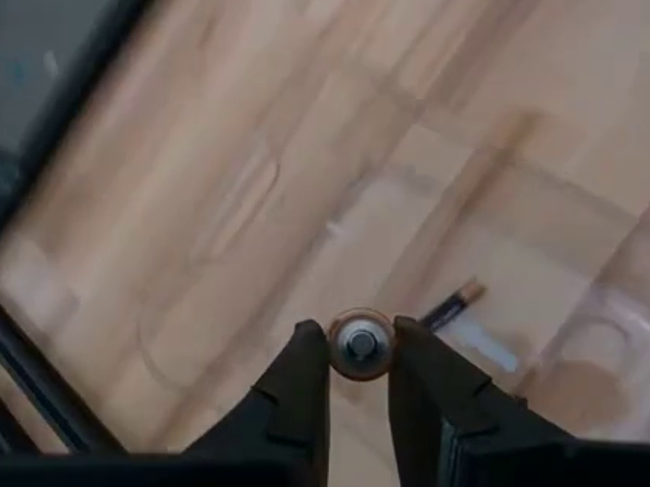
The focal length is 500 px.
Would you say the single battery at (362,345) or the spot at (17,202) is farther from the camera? The spot at (17,202) is more distant.
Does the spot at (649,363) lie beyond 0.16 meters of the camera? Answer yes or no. Yes.
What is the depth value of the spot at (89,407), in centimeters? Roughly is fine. Looks like 36 centimeters.
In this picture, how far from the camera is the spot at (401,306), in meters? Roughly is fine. Estimated at 0.30 meters.
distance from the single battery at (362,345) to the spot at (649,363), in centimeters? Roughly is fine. Roughly 23 centimeters.
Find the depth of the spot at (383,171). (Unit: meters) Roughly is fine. The depth is 0.32 meters.
